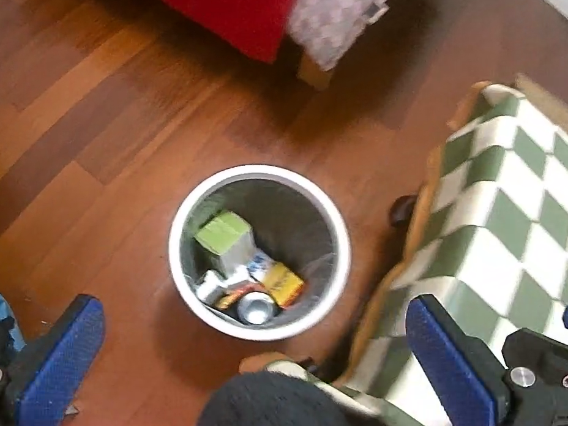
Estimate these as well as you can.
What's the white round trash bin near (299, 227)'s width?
254 mm.
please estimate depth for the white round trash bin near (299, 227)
617 mm.
